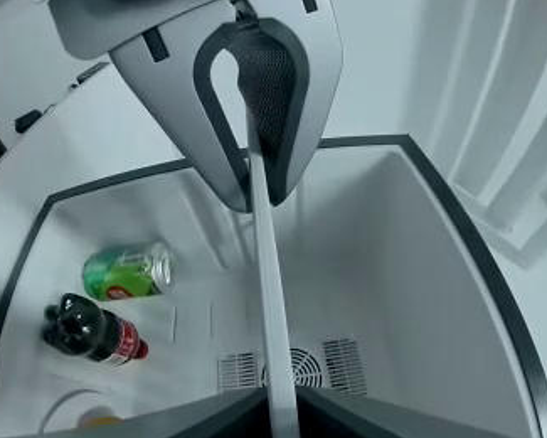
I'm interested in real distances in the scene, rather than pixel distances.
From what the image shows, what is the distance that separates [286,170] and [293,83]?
0.044m

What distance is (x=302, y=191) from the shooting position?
0.274 metres

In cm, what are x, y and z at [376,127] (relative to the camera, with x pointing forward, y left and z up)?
(85.4, -35.7, 33.3)

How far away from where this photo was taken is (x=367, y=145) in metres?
0.248

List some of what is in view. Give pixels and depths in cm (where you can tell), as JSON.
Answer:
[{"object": "shelf", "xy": [265, 288]}, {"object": "green can", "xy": [127, 272], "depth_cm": 26.6}, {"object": "dark cola bottle", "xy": [91, 331], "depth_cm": 20.4}]

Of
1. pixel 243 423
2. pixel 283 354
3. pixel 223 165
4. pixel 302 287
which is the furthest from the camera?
pixel 302 287

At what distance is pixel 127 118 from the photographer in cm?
52.9

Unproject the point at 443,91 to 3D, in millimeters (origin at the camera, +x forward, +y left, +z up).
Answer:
(770, -589, 472)

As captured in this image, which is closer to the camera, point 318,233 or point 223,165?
point 223,165

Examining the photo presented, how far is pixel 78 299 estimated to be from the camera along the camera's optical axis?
21.5 centimetres

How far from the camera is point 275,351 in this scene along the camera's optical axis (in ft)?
0.292

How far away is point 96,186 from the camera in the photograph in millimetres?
247

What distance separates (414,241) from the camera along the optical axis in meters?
0.227

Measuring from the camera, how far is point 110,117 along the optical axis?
0.461 meters

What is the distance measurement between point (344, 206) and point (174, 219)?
19.9 cm

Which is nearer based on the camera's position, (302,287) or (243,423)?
(243,423)

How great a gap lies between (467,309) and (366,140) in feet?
0.608

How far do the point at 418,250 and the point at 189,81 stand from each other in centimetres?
22.9
